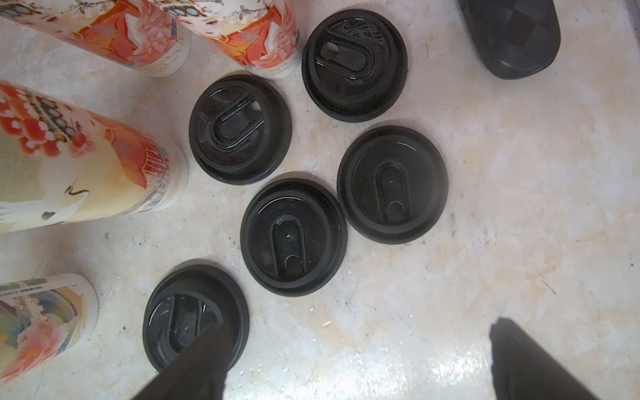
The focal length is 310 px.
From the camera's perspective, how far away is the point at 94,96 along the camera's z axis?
0.315m

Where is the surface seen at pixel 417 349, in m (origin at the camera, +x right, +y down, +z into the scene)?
(0.079, 0.110, 0.250)

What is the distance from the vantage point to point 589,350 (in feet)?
0.726

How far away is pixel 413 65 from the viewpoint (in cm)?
25.1

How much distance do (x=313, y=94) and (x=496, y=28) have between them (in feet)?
0.490

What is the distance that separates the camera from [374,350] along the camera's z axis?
258mm

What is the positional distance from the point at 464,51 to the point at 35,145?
0.932 ft

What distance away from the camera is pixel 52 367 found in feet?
1.042

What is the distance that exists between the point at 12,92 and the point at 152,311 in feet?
0.569

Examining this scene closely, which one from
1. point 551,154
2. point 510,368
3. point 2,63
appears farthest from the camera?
point 2,63

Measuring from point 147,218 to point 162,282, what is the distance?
0.056m

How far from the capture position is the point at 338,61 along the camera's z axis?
247 millimetres

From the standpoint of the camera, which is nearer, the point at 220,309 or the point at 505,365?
the point at 505,365

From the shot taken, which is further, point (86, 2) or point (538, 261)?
point (538, 261)

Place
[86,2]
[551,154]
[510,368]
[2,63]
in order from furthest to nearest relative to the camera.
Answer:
[2,63]
[551,154]
[86,2]
[510,368]

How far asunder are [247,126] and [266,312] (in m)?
0.147

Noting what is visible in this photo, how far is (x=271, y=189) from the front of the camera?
0.269 metres

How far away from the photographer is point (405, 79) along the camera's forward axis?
25.0cm

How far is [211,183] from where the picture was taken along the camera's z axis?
0.952 feet

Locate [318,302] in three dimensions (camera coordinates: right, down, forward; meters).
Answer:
(0.001, 0.079, 0.269)

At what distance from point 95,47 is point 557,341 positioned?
1.305 ft

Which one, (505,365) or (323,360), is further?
(323,360)

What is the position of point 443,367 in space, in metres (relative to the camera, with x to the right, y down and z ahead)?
(0.099, 0.122, 0.245)
